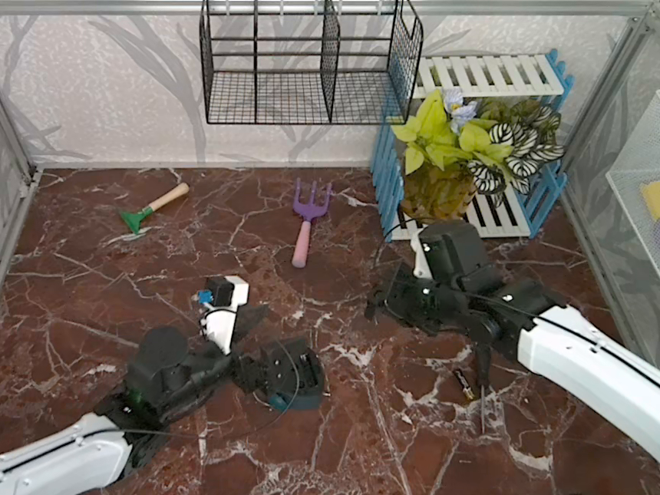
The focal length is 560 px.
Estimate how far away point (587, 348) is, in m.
0.53
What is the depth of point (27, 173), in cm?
124.5
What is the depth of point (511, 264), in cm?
107.1
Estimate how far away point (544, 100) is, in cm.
105.2
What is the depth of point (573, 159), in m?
1.22
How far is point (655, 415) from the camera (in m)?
0.46
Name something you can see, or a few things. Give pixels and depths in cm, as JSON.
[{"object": "teal alarm clock", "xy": [291, 385], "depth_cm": 87.4}, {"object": "blue white slatted crate shelf", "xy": [499, 76], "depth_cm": 99.0}, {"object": "green rake wooden handle", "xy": [136, 219], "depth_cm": 114.3}, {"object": "glass vase with plants", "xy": [454, 146], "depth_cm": 93.9}, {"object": "purple pink garden fork", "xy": [307, 210], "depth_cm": 115.5}]
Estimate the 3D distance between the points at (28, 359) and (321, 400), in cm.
49.3
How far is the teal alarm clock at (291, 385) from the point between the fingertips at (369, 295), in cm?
18.9
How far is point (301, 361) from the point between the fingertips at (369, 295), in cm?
16.0
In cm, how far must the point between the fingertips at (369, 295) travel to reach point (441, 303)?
16.8
